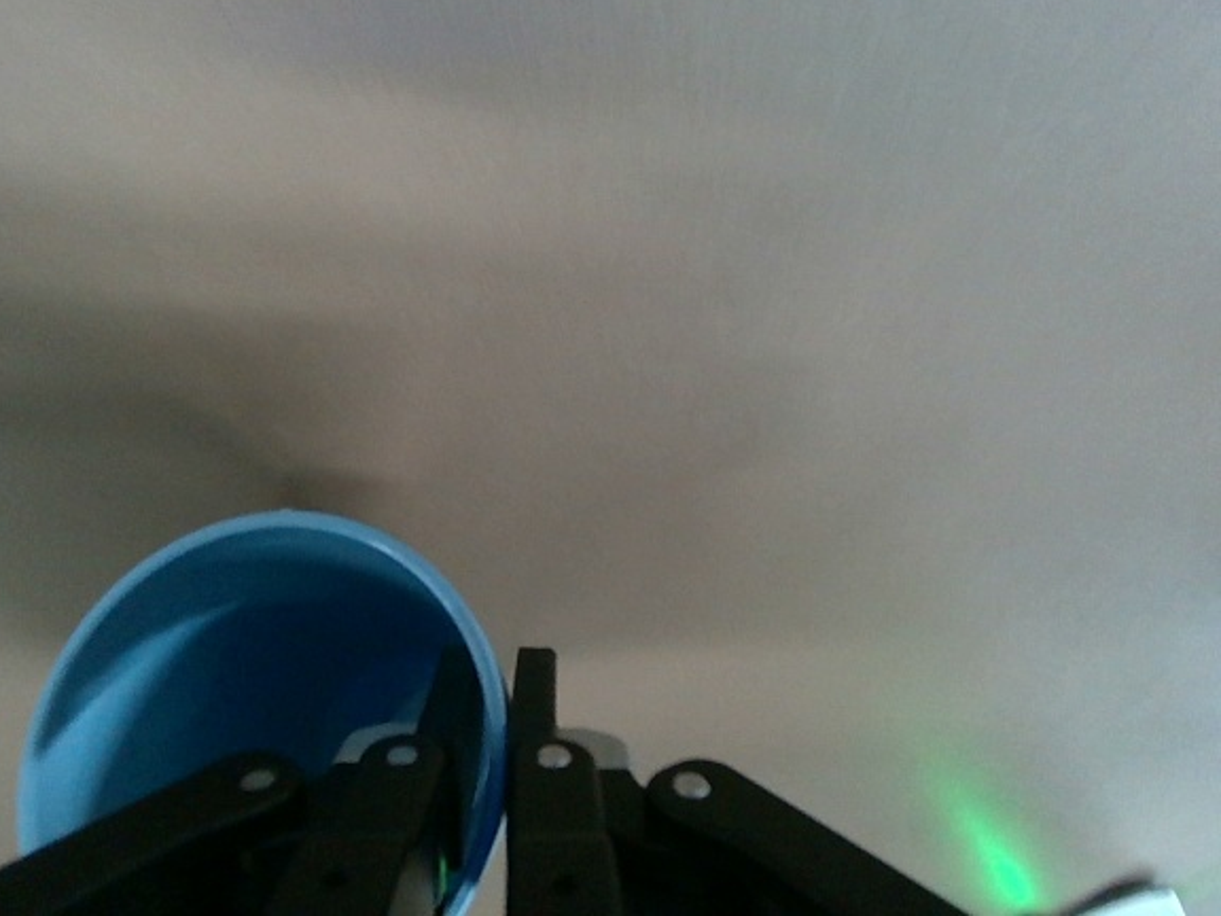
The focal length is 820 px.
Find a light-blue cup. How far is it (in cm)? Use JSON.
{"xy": [285, 630], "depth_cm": 17.4}
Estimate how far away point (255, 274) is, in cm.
15.2
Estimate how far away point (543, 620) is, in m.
0.239
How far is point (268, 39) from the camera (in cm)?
12.8
